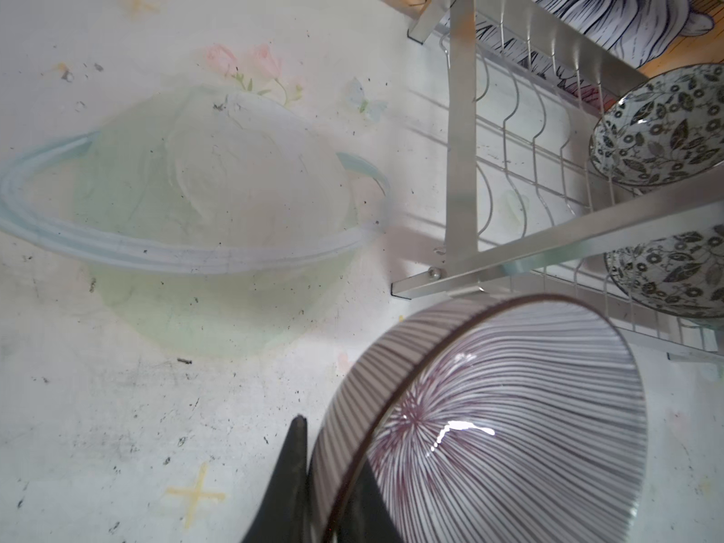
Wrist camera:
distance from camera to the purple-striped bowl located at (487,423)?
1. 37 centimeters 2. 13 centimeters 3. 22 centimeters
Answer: 2. 13 centimeters
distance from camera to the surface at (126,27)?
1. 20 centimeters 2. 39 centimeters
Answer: 1. 20 centimeters
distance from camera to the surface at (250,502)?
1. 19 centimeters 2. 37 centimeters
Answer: 1. 19 centimeters
